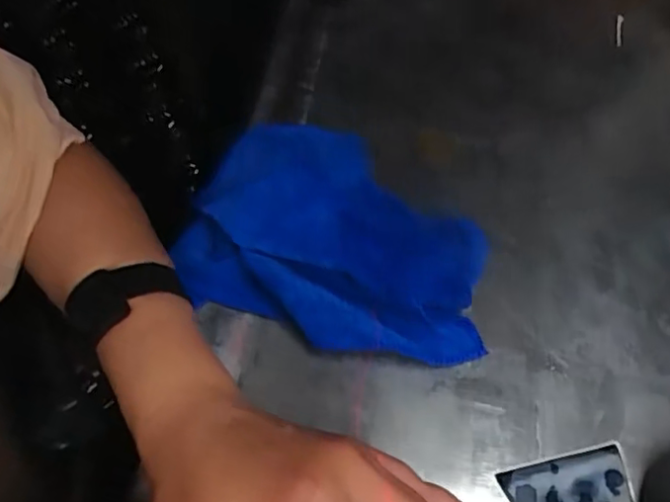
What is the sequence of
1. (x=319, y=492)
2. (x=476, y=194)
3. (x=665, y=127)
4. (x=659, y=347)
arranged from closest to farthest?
(x=319, y=492) < (x=659, y=347) < (x=476, y=194) < (x=665, y=127)

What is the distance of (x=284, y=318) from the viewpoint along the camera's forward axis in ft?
1.317

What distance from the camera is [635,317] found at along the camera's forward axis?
427 millimetres

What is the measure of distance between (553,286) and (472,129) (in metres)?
0.153

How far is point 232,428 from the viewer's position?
9.75 inches

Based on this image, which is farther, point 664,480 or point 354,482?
point 664,480

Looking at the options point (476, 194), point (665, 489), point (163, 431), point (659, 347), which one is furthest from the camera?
point (476, 194)

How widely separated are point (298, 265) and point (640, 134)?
339 millimetres

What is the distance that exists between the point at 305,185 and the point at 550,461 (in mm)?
238

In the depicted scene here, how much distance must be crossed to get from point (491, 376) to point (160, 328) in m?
0.219

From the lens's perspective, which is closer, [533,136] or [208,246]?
[208,246]

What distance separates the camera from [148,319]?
0.300 metres

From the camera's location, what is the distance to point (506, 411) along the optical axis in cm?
38.8

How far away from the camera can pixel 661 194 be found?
494 millimetres

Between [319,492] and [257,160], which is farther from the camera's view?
[257,160]

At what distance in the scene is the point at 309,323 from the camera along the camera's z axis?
0.386m

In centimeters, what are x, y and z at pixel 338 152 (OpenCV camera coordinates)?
(0.3, -7.2, 44.3)

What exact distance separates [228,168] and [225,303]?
102 millimetres

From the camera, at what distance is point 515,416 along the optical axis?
387 millimetres

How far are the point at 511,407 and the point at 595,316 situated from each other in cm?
9.7

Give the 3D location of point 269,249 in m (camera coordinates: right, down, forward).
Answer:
(-0.044, -0.001, 0.400)

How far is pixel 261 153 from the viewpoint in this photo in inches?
17.87

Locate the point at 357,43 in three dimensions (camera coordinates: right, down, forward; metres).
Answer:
(0.020, -0.187, 0.544)
